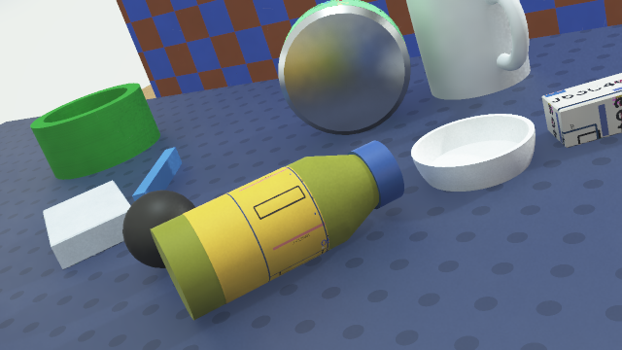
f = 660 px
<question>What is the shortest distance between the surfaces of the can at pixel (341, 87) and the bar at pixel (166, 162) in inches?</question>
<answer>4.0</answer>
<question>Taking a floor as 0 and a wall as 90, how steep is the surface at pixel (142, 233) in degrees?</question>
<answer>66</answer>
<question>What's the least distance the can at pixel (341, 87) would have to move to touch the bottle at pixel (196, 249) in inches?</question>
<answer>4.2</answer>
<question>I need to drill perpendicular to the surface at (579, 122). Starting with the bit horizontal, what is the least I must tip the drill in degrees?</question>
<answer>0</answer>
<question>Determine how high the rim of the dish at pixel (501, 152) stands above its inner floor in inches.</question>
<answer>0.5</answer>
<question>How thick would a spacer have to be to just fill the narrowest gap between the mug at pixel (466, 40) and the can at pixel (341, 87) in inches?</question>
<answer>0.4</answer>
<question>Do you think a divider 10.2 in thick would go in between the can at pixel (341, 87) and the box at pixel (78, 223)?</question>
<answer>nope</answer>
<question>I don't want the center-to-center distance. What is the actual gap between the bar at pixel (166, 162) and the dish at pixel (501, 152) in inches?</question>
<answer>7.0</answer>
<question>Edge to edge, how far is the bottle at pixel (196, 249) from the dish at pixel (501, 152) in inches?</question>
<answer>0.8</answer>
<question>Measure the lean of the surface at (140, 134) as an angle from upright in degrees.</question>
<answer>0</answer>
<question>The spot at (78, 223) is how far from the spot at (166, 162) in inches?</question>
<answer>3.6</answer>
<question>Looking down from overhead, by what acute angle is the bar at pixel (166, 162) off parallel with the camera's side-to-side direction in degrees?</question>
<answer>87</answer>
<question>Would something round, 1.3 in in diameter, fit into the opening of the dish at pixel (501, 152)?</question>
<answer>yep</answer>
